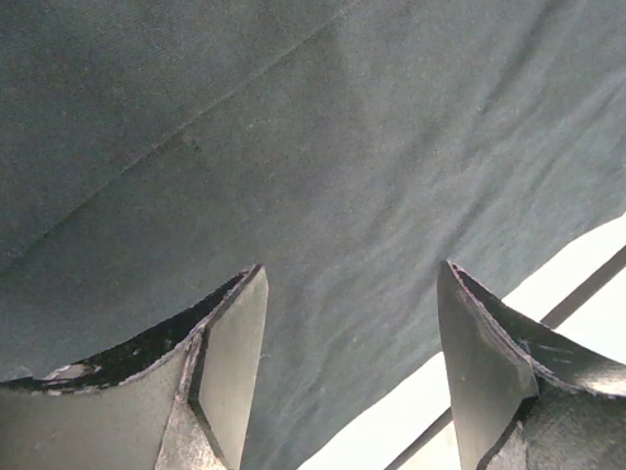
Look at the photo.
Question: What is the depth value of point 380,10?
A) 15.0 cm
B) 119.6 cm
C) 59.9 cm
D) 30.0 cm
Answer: A

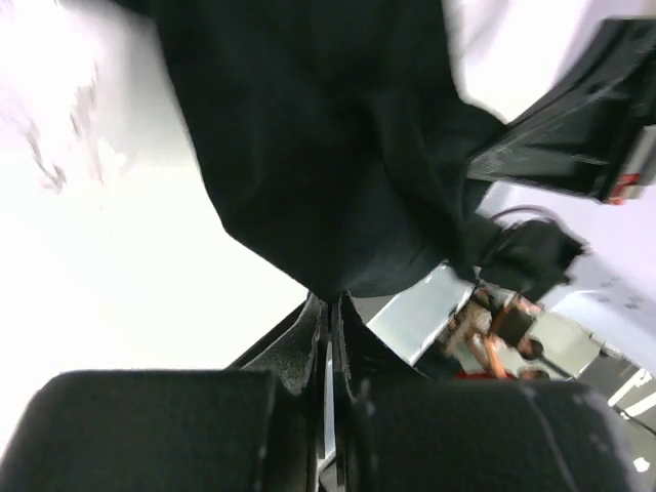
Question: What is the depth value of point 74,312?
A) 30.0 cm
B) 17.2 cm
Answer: B

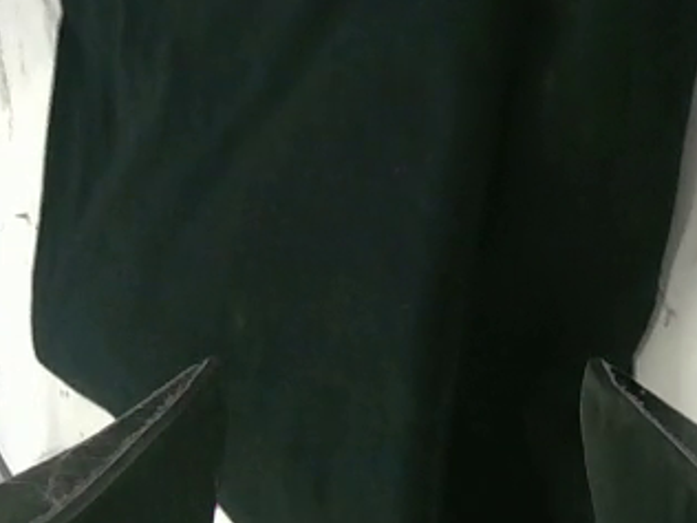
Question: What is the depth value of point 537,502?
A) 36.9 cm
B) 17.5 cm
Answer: B

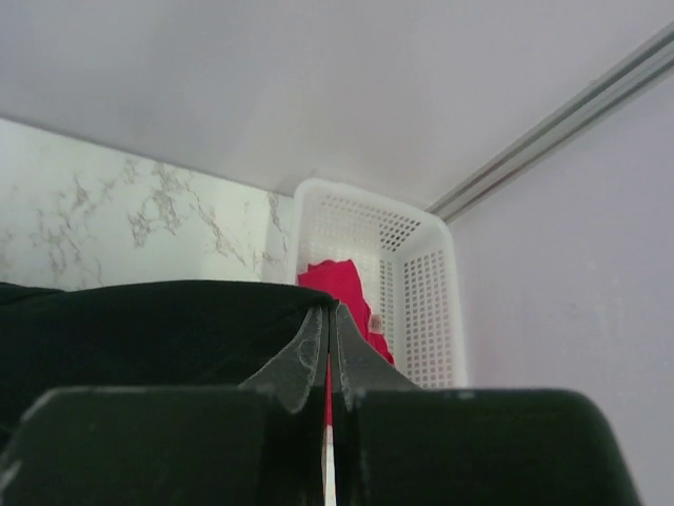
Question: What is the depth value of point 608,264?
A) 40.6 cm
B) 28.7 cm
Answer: A

